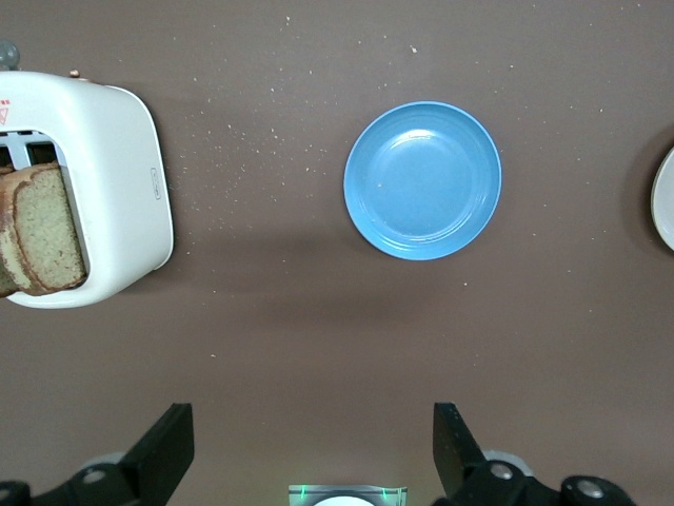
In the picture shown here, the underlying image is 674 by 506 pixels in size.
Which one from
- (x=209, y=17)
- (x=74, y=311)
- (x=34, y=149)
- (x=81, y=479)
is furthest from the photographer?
(x=74, y=311)

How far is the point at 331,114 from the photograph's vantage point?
0.510 meters

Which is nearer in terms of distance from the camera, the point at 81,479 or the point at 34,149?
the point at 81,479

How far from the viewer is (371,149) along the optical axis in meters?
0.512

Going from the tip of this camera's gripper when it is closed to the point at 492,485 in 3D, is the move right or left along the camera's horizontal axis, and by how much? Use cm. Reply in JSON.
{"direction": "right", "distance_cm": 4.7}

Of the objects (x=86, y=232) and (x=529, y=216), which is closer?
(x=86, y=232)

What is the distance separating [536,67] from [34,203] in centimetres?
55.3

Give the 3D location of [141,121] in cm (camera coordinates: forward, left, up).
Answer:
(46.9, 23.0, 15.7)

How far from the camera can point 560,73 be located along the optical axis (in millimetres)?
498

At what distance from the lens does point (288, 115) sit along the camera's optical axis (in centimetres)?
50.9

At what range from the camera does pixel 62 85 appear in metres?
0.359

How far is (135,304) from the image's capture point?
57.5 centimetres

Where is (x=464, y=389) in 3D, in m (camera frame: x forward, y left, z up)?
(0.619, -0.189, -0.201)

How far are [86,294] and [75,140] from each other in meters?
0.146

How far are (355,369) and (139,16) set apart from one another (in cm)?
53.6

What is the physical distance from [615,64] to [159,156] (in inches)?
22.54

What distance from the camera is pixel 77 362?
0.599 meters

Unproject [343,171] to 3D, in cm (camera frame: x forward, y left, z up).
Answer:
(52.8, -0.4, 11.1)

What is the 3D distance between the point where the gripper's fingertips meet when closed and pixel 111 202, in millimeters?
333

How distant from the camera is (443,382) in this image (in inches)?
24.22

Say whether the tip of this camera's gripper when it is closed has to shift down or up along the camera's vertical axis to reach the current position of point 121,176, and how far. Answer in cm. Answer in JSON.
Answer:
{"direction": "up", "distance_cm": 14.4}

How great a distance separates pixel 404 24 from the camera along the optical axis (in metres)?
0.482

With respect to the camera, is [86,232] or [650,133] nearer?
[86,232]

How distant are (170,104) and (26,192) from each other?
8.96 inches

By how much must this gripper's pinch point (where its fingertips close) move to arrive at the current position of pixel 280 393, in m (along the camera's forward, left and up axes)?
(0.453, 0.080, -0.144)

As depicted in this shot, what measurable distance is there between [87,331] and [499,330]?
1.959 ft

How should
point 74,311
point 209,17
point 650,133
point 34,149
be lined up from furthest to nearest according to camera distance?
point 74,311
point 650,133
point 209,17
point 34,149
